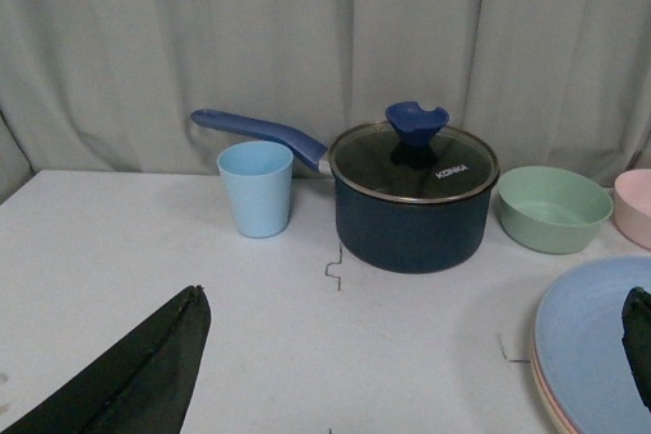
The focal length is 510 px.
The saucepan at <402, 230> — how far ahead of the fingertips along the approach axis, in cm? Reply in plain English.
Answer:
Moving straight along its axis, the tool tip reaches the level of the saucepan at <402, 230> after 30.7 cm.
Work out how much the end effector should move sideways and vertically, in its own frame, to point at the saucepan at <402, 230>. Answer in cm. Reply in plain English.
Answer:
The in-plane displacement from the gripper axis to the saucepan at <402, 230> amounts to 3.3 cm right and 20.2 cm down.
